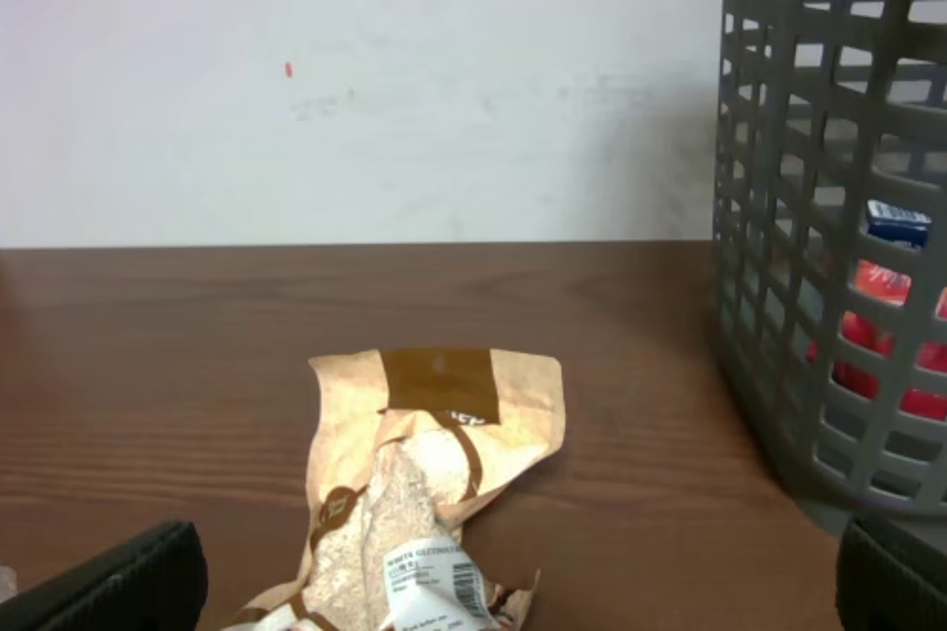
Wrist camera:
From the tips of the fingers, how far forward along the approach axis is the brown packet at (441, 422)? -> 20.8 centimeters.
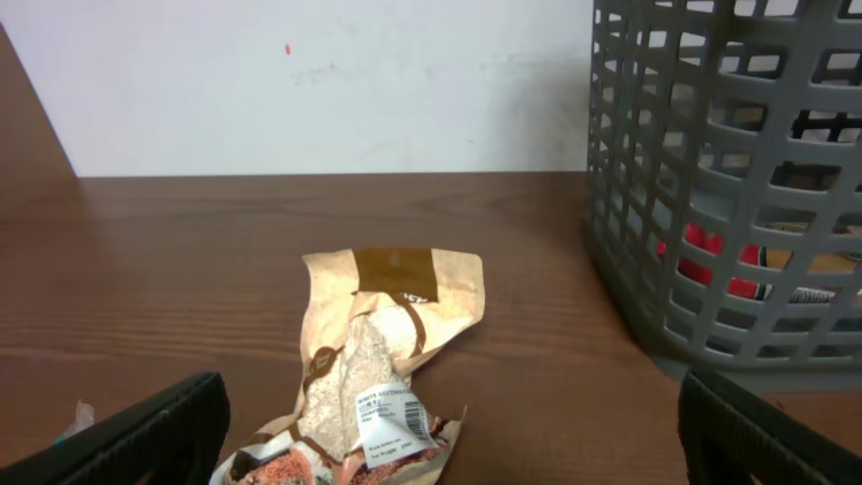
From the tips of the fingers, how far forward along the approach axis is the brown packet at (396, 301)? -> 20.8 centimeters.
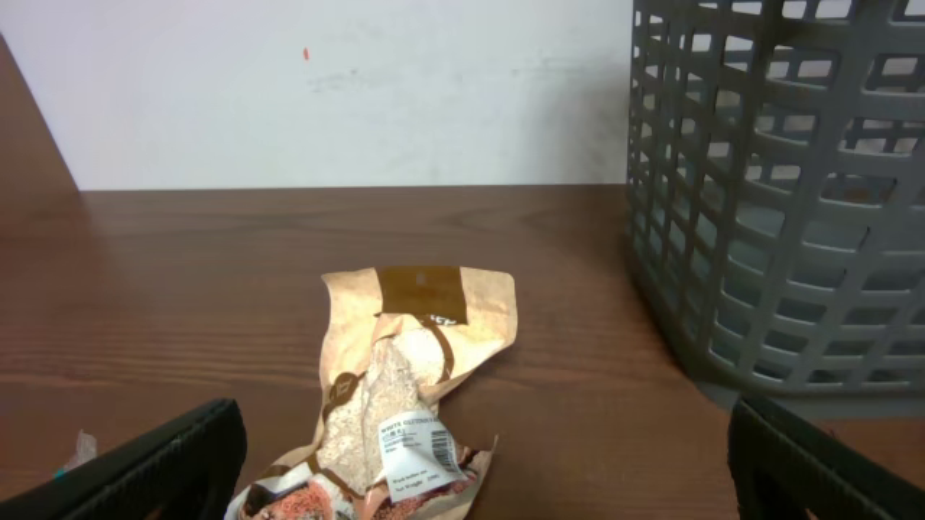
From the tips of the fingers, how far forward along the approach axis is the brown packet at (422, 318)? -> 21.2 centimeters.
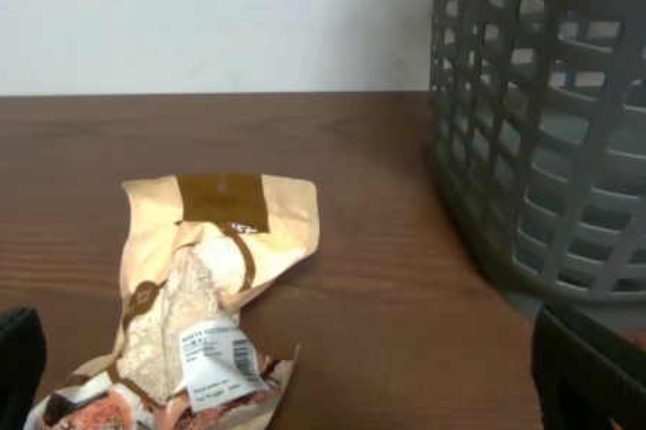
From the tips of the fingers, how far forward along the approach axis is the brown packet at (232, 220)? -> 21.7 centimeters.
